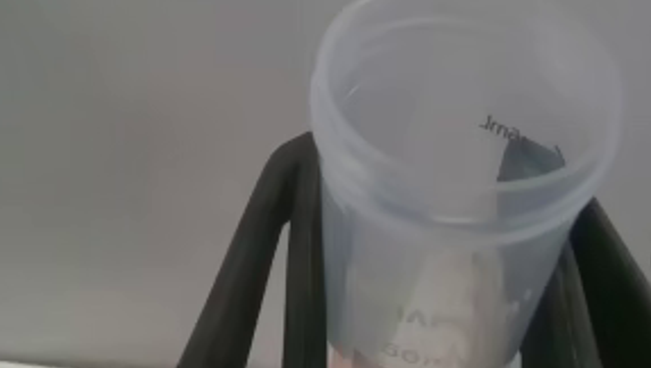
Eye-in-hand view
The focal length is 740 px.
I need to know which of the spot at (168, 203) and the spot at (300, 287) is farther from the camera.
The spot at (168, 203).
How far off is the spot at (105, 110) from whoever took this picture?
Roughly 26.9 cm.
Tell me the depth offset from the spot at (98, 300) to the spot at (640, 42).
Roughly -6.7 cm.
